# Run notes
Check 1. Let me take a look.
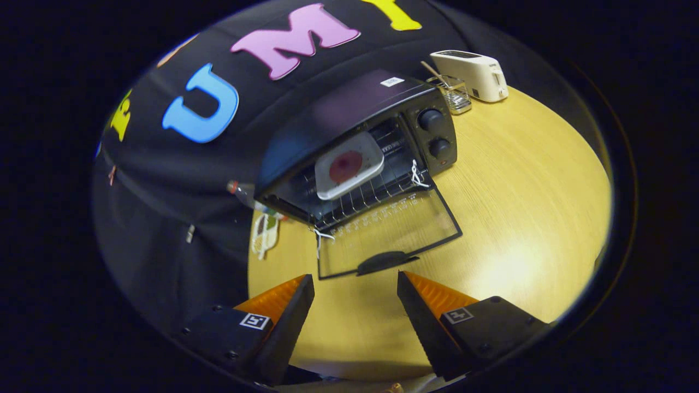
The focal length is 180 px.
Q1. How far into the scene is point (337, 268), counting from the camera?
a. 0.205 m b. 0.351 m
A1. b

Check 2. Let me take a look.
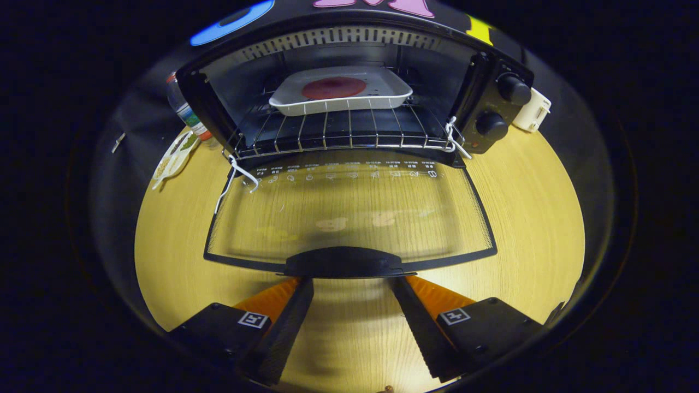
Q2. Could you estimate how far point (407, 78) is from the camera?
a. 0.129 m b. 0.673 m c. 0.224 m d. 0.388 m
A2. c

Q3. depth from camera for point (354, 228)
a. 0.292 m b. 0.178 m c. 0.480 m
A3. b

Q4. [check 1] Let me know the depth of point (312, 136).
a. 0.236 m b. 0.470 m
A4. a

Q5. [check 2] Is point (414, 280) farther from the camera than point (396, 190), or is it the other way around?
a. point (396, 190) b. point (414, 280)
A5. a

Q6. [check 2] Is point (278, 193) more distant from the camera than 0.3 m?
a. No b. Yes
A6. a

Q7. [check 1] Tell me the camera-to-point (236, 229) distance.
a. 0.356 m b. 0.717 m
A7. b

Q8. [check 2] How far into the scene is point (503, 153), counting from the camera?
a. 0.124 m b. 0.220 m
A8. b

